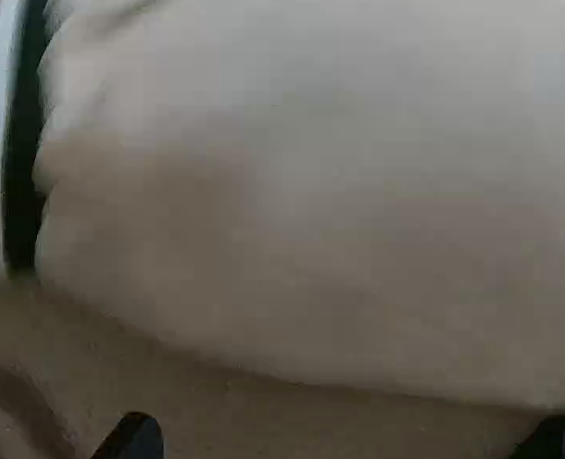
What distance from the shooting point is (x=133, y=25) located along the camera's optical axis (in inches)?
6.47

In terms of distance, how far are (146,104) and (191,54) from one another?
24mm

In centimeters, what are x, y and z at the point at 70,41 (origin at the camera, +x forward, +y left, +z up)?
(16.2, 8.3, 7.2)

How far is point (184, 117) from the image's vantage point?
16.4 cm

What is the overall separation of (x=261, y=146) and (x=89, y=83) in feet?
0.227

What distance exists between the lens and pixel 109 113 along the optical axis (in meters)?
0.161

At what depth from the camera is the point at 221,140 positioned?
16.5 centimetres

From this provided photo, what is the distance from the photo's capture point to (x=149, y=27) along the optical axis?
0.165 meters

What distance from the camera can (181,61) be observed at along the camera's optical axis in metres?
0.164

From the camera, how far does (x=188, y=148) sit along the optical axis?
16.4 centimetres

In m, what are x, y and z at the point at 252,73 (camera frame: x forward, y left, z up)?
(0.167, 0.012, 0.056)

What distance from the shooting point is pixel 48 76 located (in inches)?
6.34

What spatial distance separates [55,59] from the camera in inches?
6.36

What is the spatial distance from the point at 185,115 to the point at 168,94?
1.0 cm

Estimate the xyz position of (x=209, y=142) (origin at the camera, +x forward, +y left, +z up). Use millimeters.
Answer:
(165, 26, 30)
